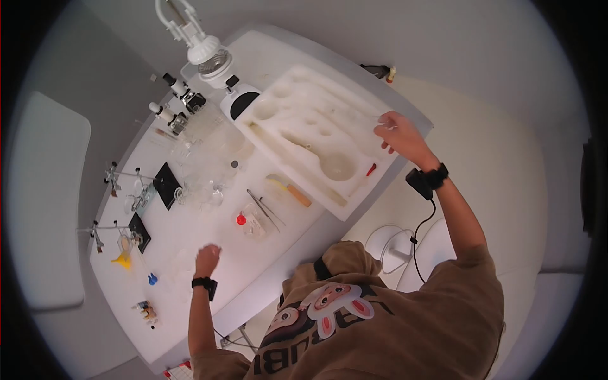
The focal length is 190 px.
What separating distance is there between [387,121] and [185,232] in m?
0.793

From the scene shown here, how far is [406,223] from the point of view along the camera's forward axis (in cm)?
129.5

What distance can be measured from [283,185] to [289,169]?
0.150 metres

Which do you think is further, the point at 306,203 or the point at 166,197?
the point at 166,197

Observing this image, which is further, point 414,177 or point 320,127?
point 320,127

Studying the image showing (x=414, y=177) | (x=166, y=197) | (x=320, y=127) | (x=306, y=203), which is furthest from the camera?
(x=166, y=197)

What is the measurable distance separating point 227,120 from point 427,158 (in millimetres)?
698

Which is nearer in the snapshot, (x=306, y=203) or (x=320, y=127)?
(x=320, y=127)

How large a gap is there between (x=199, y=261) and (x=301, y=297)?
32.6cm

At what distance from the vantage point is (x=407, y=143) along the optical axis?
315 mm

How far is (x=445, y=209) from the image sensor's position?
0.296 metres

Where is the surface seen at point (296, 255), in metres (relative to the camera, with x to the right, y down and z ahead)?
(-0.010, 0.228, 0.636)

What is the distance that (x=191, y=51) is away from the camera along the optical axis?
1.190ft

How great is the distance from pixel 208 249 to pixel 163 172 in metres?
0.493

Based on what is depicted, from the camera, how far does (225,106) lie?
71.4cm

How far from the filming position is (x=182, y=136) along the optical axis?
2.288 ft

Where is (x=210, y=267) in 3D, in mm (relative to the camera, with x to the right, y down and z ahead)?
(-256, 225, 484)

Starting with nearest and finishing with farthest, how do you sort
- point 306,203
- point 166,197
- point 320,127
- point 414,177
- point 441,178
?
point 441,178 < point 414,177 < point 320,127 < point 306,203 < point 166,197

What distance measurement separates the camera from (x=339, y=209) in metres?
0.491

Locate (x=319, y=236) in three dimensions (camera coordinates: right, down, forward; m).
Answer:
(0.067, 0.159, 0.630)

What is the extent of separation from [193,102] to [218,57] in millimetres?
297

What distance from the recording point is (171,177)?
73.4 centimetres

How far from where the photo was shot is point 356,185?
48.9 centimetres
